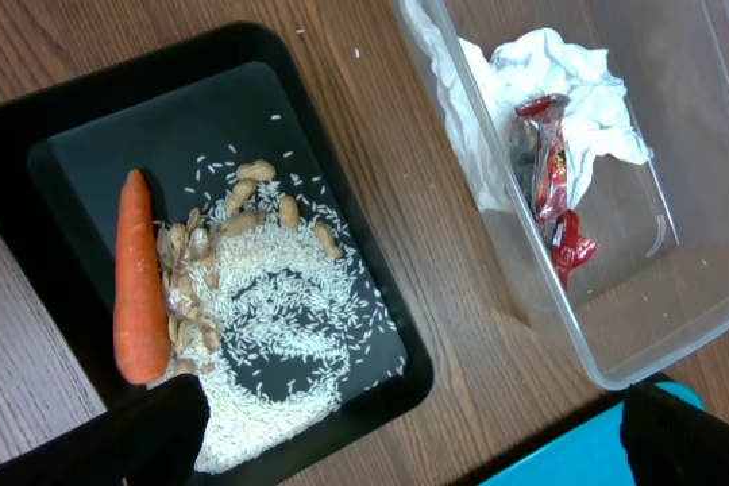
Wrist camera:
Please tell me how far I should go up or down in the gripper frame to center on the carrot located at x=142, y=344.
down by 4.0 inches
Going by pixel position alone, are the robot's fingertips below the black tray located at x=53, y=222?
yes
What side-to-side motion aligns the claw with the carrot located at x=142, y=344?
left by 6.6 inches
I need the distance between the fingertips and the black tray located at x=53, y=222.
11.6 inches
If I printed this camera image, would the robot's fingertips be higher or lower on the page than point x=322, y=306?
lower
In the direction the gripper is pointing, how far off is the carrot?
5.6 inches
